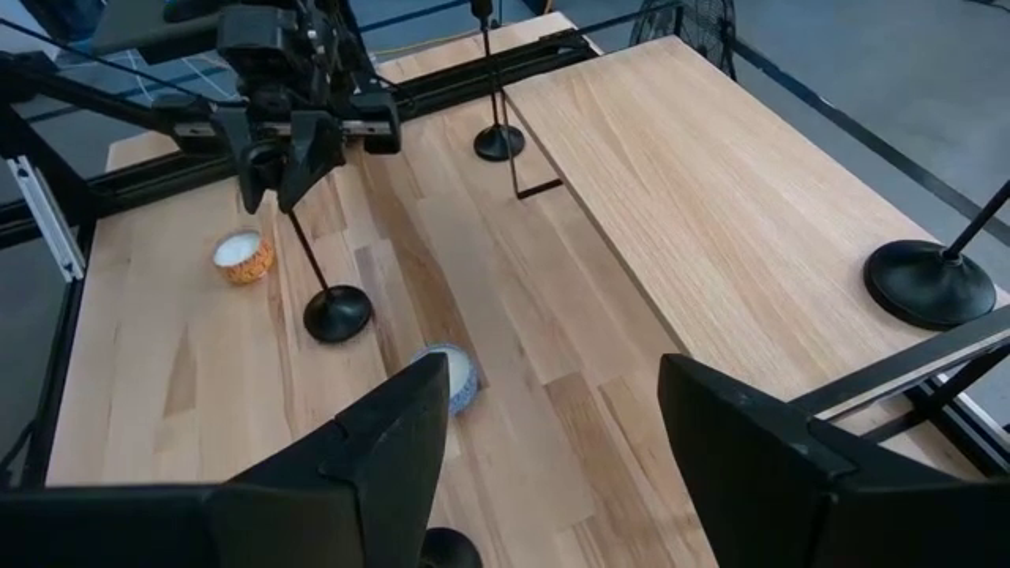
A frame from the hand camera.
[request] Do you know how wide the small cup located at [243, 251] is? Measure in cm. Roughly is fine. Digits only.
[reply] 6
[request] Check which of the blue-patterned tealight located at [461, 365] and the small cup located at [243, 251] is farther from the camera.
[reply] small cup
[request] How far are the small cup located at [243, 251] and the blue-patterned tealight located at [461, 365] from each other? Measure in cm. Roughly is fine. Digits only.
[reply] 30
